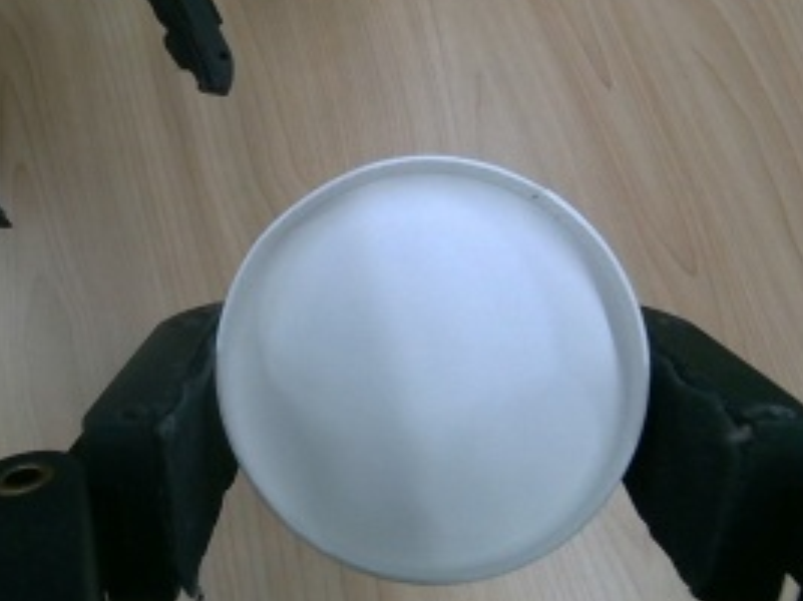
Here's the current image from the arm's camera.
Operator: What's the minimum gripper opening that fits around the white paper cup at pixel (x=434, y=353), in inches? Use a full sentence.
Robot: Measured across, the white paper cup at pixel (x=434, y=353) comes to 2 in.
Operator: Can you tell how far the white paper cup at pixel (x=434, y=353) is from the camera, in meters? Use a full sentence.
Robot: In camera coordinates, the white paper cup at pixel (x=434, y=353) has a depth of 0.08 m.
